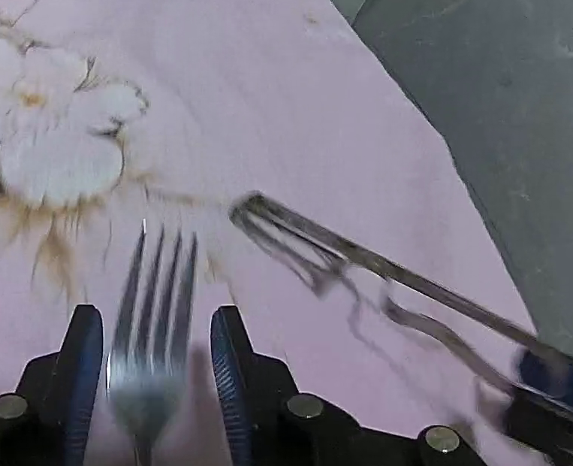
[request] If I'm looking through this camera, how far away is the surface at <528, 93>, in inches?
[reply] around 23.1 in
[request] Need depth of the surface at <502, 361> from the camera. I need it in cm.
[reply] around 23.0 cm
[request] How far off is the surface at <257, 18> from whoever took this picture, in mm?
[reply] around 307 mm
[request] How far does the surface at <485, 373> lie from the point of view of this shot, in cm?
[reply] around 21.8 cm
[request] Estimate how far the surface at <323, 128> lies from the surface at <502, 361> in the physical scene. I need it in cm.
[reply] around 16.6 cm
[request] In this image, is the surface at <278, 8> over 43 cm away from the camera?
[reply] no
